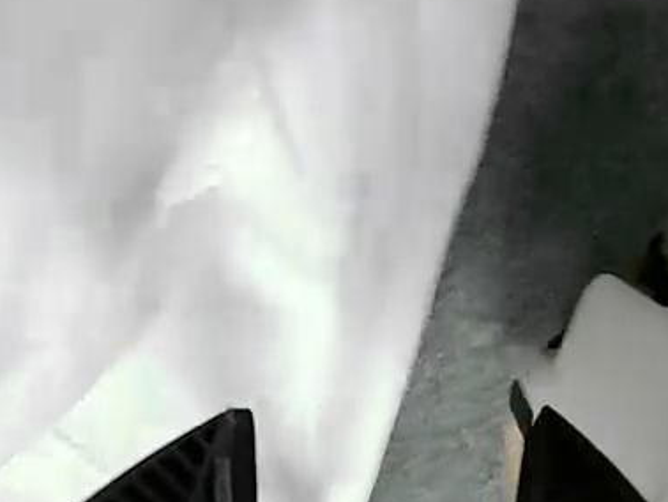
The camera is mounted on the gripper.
Q1. I want to know how far point (269, 232) is from the camera. Measure in millimetres. Leave out the unit.
A1. 187

Q2. What is the depth value of point (59, 71), in millimetres? Leave out the unit.
A2. 164

Q3. What depth does the camera see point (101, 195) at, in millimetres? Leave out the unit.
A3. 175

Q4. What distance separates point (172, 174) from point (115, 131), in millimetres? Leave out the unit.
A4. 15

Q5. Looking at this photo, what's the depth of point (156, 158), in millimetres? Leave out the unit.
A5. 175

Q6. Taking depth into account, what's the distance between point (156, 158) and point (557, 179), in millimetres? Leave out the unit.
A6. 94

Q7. What distance separates point (59, 71) from point (101, 195), in millimetres? Leave out the unit.
A7. 27

Q8. Compute the depth of point (115, 131) in camera coordinates. Measure in millimetres. Leave out the unit.
A8. 171

